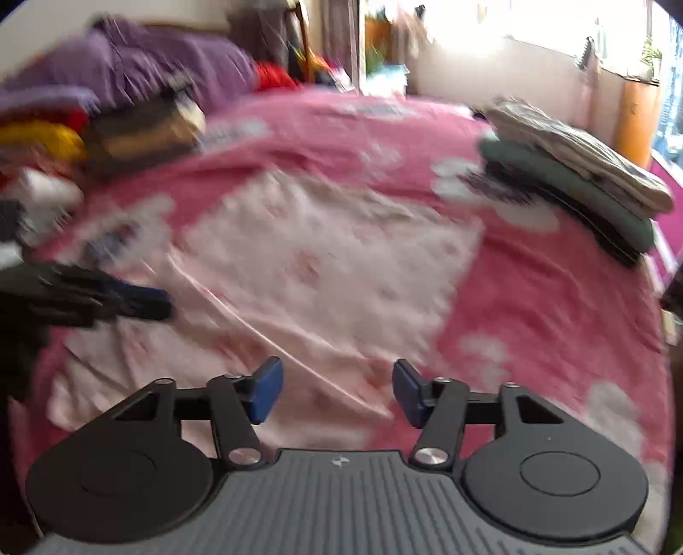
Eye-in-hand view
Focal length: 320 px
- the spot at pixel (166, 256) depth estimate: 31 cm
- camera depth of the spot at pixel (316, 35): 171 cm
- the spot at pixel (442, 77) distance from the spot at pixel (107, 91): 312 cm
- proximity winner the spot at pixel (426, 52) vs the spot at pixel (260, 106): The spot at pixel (260, 106)
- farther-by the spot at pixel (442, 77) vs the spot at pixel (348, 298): 233 cm
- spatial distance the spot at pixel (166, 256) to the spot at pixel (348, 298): 21 cm
